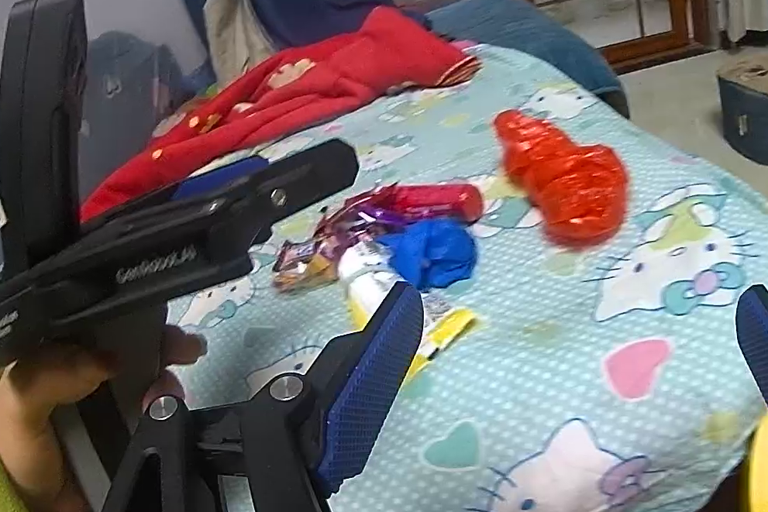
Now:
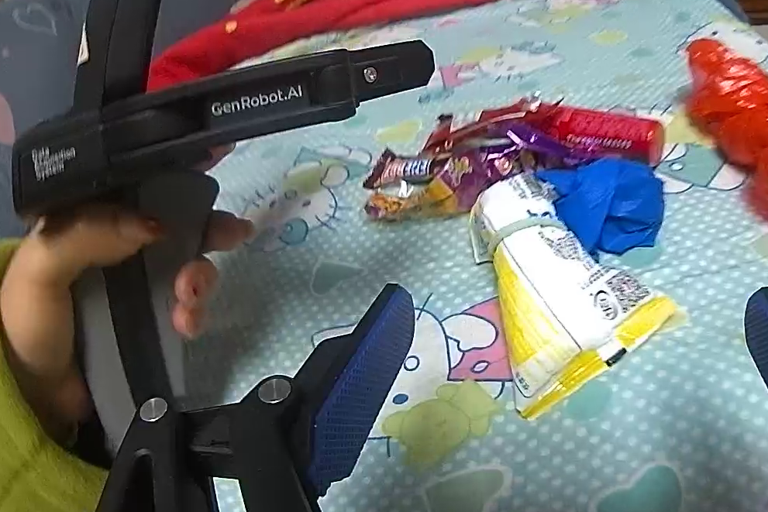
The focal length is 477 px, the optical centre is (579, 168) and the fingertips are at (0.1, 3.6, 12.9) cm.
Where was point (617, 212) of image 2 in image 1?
[435, 256]
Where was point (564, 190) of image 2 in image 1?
[395, 247]
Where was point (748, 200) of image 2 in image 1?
[544, 231]
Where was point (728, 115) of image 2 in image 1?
[526, 168]
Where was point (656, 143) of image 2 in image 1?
[474, 202]
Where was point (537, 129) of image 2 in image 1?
[382, 207]
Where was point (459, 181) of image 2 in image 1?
[333, 254]
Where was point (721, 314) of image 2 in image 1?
[512, 316]
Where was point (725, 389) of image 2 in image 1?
[506, 365]
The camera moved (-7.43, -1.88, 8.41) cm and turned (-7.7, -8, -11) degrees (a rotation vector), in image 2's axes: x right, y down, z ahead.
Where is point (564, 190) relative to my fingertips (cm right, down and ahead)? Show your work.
Same point in image 1: (395, 247)
Lens distortion: too large to triangulate
Estimated depth: about 22.4 cm
Right of the camera = (x - centre x) * depth / focal length = (564 - 579) * 22.4 / 477 = -0.7 cm
Down from the camera = (y - centre y) * depth / focal length = (190 - 168) * 22.4 / 477 = 1.0 cm
From the fingertips = (right, down, depth) - fingertips = (-0.7, 1.0, 22.4) - (0.1, 3.6, 12.9) = (-0.8, -2.6, 9.5) cm
If I closed now, would that point be between the fingertips? no
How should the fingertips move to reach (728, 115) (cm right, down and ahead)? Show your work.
Same point in image 1: (526, 168)
Lens distortion: small
Without the rotation = (526, 168) rotated by (7.7, 8, 11) degrees = (599, 100)
Parallax in x = 599 - 728 = -129 px
Pixels from centre = 599 - 579 = 20 px
Depth = (focal length * move right - pixels from centre * move ahead) / parallax = (477 * (-7.43) - 20 * 8.41) / (-129) = (-3544.11 - 168.2) / (-129) = -3712.31 / (-129) = 28.8 cm
Right of the camera: about 9.4 cm
Down from the camera: about -3.4 cm
From the fingertips = (right, down, depth) - fingertips = (9.4, -3.4, 28.8) - (0.1, 3.6, 12.9) = (9.3, -7.0, 15.9) cm
If I closed now, would that point be between the fingertips? no
